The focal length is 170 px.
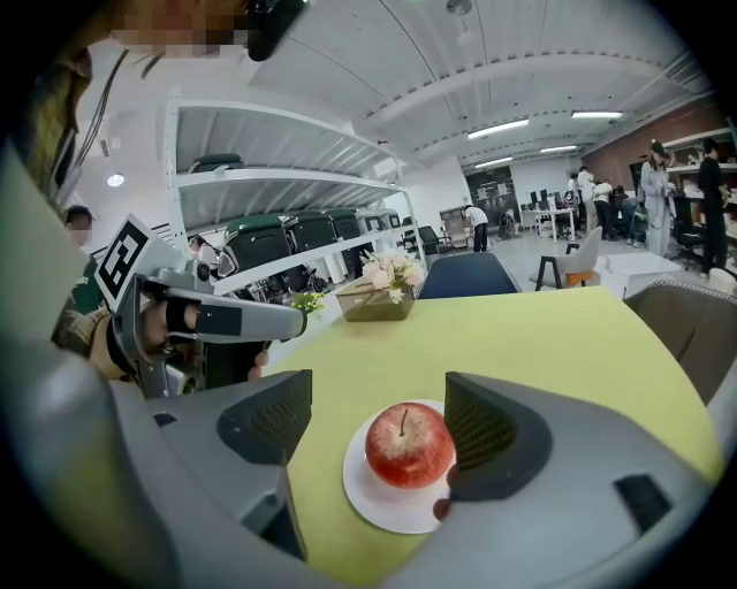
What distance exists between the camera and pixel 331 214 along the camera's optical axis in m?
1.119

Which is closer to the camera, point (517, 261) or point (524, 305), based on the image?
point (524, 305)

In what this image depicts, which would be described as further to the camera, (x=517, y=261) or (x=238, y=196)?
(x=517, y=261)

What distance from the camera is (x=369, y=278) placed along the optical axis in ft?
1.320

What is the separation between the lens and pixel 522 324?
0.918 feet

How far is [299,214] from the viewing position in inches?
35.54

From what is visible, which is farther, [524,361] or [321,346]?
[321,346]

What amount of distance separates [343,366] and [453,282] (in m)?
0.558

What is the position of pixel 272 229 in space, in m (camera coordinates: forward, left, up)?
(0.720, 0.472, 0.273)

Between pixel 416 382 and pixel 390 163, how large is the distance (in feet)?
16.649

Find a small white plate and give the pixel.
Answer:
[372, 497]

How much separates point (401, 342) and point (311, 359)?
226 mm

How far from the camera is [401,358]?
32.1cm

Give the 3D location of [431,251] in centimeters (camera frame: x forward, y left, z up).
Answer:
(355.0, -122.7, 78.3)

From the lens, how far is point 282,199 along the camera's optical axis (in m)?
1.022

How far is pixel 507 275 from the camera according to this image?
58.9 centimetres

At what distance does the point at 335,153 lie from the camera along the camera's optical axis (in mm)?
1330

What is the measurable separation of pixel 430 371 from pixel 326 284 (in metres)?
2.983

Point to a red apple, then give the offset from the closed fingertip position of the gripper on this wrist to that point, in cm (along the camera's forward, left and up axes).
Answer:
(409, 445), offset (0.0, -3.5, -7.1)
